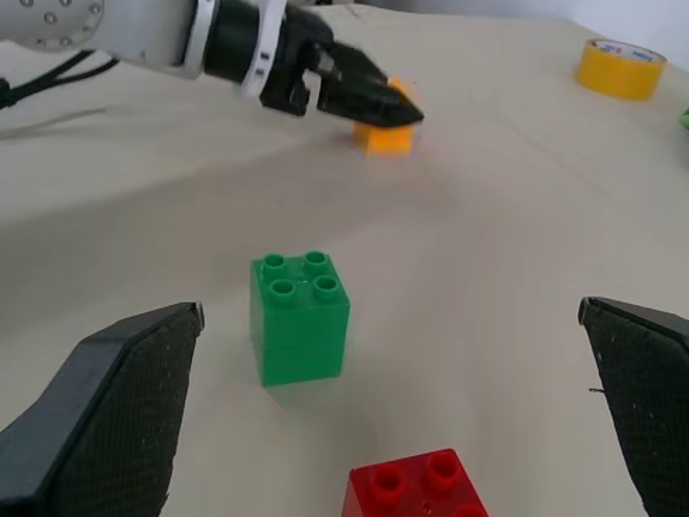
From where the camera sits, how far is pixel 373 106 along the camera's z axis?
36.5 cm

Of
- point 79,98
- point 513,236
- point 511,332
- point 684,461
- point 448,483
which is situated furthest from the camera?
point 79,98

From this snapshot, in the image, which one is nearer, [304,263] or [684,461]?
[684,461]

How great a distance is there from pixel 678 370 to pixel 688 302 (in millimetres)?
261

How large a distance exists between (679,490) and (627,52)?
2.219 feet

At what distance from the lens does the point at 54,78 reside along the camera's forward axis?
0.424 metres

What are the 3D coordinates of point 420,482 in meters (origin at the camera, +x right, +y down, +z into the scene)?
(0.020, 0.060, 0.148)

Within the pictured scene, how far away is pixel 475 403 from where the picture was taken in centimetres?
21.8

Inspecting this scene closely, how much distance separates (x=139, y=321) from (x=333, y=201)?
0.252 meters

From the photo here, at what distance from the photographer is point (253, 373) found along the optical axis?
220 millimetres

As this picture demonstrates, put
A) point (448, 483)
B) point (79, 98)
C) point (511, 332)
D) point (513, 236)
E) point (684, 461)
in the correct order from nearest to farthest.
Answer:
point (684, 461)
point (448, 483)
point (511, 332)
point (513, 236)
point (79, 98)

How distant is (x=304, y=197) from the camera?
334 millimetres

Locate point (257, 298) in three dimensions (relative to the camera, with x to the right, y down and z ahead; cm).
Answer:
(-3.2, 1.5, 20.6)

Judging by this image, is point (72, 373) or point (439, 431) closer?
point (72, 373)

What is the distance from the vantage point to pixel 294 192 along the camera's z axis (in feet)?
1.106

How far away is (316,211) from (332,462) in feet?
0.538

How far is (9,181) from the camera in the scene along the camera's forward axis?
0.312m

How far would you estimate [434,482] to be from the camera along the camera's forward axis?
0.145 meters

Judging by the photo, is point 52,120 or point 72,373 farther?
point 52,120

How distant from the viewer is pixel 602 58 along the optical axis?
1.921ft

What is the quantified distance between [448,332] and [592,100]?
1.411 ft

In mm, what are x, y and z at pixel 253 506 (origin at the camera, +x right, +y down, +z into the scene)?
(-29, 78, 175)

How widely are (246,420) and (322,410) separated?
28 millimetres
